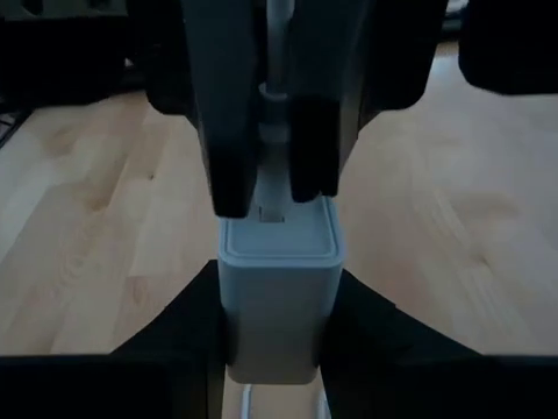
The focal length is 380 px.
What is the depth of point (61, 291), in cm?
28.8
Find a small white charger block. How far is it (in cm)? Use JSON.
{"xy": [280, 257], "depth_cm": 7.1}
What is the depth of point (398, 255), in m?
0.263
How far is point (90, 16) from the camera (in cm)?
12.8
